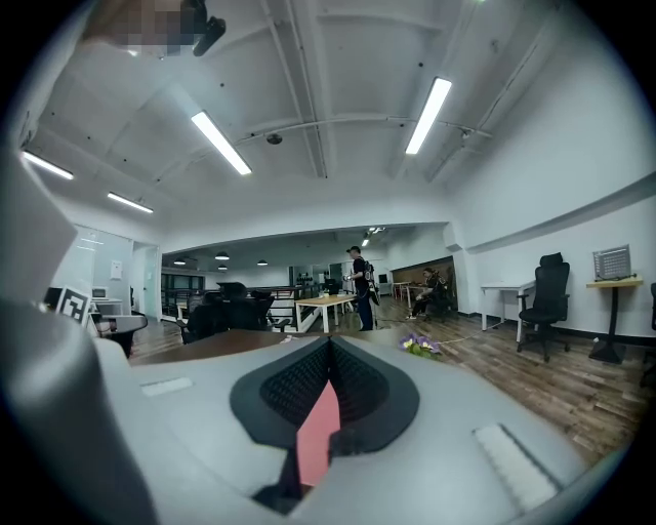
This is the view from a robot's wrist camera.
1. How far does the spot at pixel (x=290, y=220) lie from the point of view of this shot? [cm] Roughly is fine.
307 centimetres or so.
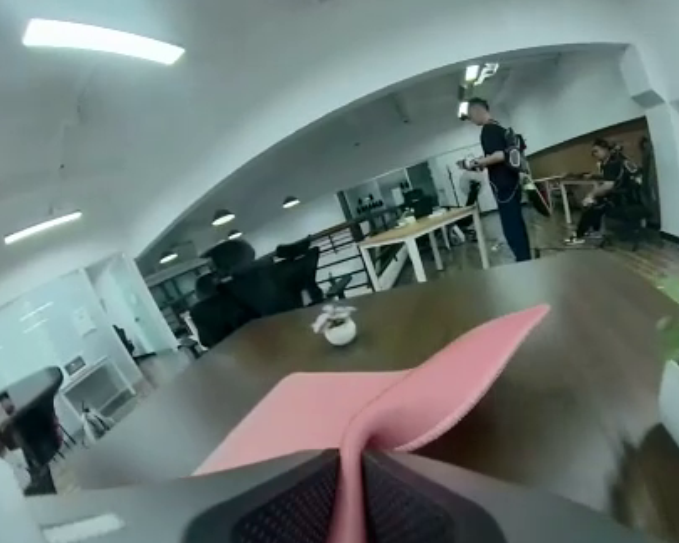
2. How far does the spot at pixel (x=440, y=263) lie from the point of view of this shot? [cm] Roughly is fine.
324 centimetres or so.
